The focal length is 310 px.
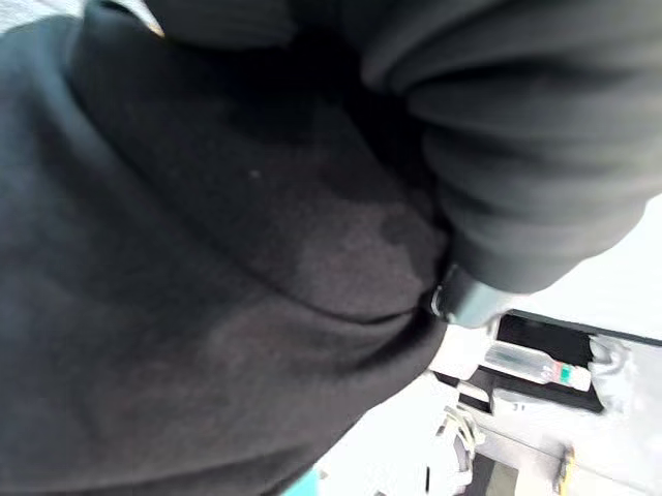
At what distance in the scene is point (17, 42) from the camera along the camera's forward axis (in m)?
0.082

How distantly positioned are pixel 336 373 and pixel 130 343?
0.047m

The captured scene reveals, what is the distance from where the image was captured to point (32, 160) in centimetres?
8.2

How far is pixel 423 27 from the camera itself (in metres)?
0.059

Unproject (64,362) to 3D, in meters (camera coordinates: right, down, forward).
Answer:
(-0.062, 0.024, 0.070)

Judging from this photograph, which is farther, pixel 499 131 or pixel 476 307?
pixel 476 307

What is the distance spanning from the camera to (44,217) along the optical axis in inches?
3.22

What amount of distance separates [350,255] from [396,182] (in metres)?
0.021

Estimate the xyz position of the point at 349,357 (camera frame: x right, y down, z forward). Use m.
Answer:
(0.002, 0.025, 0.077)

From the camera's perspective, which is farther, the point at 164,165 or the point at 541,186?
the point at 164,165

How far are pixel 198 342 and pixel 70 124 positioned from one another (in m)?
0.061

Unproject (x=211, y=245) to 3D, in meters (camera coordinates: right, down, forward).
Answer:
(-0.031, -0.003, 0.075)

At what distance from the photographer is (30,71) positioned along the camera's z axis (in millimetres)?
73

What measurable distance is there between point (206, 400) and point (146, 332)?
20 mm

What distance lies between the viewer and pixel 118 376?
2.65 inches

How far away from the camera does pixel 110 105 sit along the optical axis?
0.070m

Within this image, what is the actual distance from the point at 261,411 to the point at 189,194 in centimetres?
5.7

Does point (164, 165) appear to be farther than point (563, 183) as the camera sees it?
Yes

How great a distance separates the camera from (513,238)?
0.208 ft

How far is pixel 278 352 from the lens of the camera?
0.071 m
